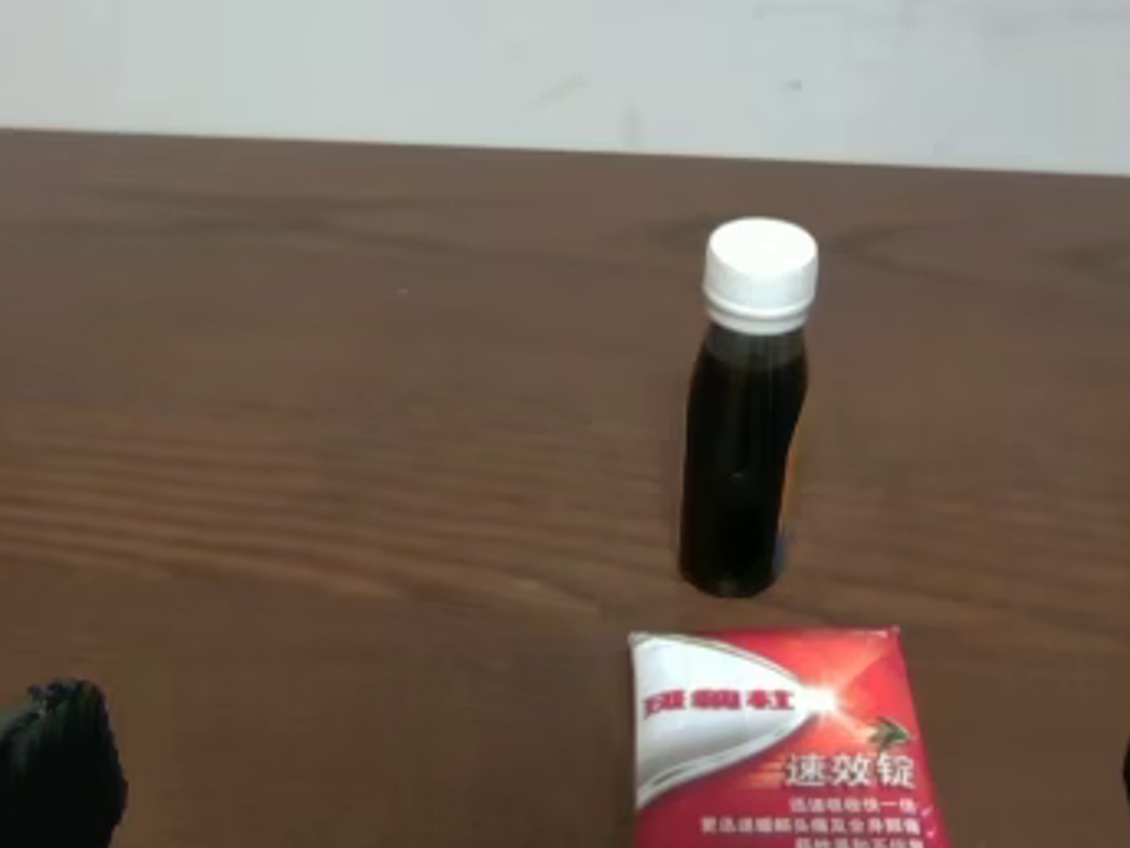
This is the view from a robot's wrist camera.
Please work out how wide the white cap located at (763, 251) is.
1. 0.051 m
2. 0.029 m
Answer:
2
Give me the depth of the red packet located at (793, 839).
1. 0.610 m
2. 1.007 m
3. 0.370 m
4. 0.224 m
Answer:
4
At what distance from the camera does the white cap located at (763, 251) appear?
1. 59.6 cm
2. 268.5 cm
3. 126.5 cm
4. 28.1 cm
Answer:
4
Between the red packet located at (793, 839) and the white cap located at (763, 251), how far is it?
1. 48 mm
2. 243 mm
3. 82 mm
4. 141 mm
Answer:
4
